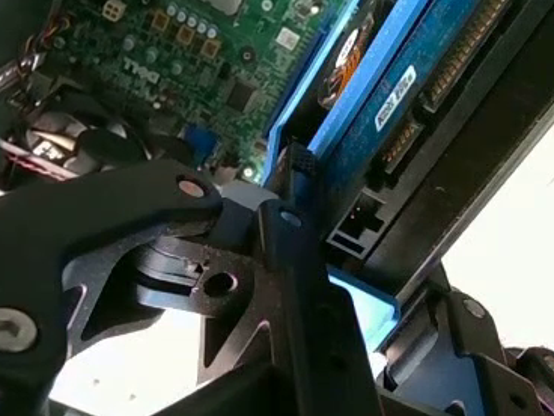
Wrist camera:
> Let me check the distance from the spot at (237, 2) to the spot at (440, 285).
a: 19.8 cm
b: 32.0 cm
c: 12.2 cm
b
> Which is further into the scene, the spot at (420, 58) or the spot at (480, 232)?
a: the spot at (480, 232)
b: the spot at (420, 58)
a
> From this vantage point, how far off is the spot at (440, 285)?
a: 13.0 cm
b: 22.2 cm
a
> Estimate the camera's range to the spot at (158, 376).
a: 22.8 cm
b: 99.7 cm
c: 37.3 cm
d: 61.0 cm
d
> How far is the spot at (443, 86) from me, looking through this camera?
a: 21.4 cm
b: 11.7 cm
b
